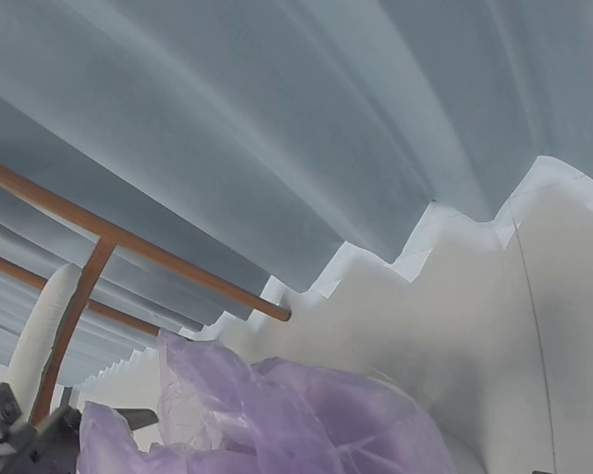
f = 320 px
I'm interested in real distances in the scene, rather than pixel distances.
the spot at x=363, y=237 / the spot at x=334, y=126 distance ... 0.16 m
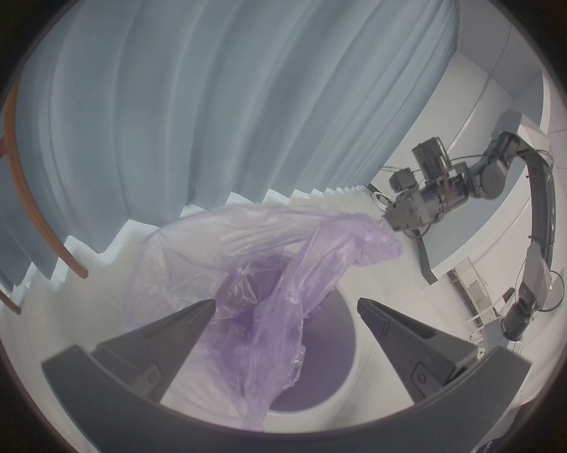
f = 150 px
the spot at x=333, y=111 / the spot at x=314, y=125 distance ... 0.10 m
